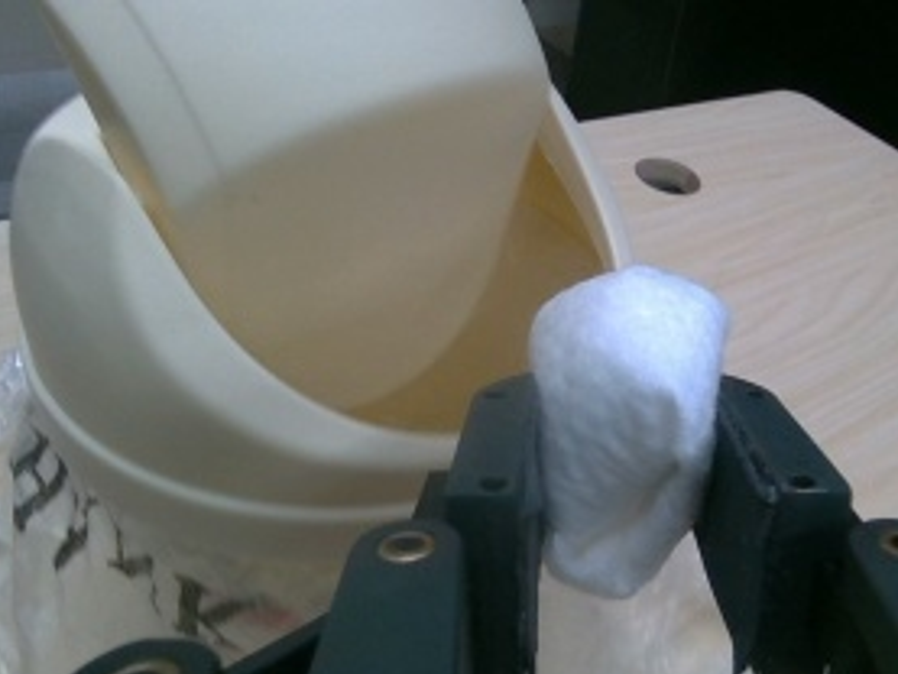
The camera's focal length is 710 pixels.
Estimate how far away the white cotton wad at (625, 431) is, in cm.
9.3
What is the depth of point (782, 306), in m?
0.42
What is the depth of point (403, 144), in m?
0.13
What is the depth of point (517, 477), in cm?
7.7
